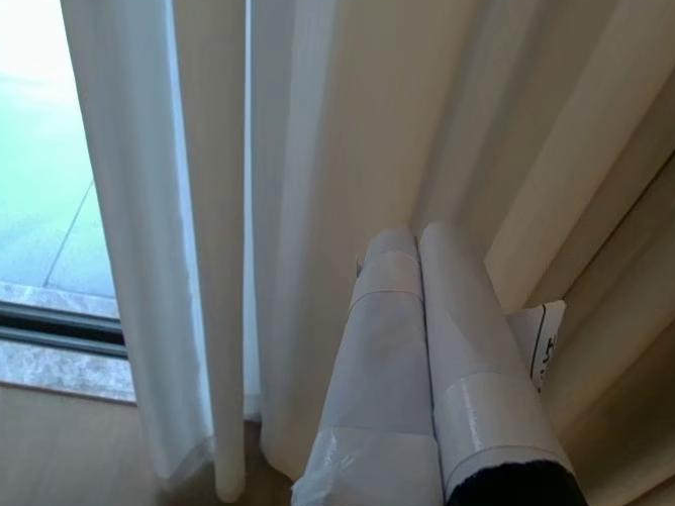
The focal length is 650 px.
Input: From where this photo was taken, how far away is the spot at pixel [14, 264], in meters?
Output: Estimated at 1.353 meters.
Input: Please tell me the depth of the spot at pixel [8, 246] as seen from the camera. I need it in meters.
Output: Estimated at 1.373 meters.
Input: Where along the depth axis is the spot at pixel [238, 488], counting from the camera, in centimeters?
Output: Estimated at 111.1 centimeters.
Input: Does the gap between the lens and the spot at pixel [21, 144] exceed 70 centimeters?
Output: Yes
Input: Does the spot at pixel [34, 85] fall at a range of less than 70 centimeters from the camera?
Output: No
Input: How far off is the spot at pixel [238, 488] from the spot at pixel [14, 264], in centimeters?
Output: About 66.5 centimeters, straight-line.
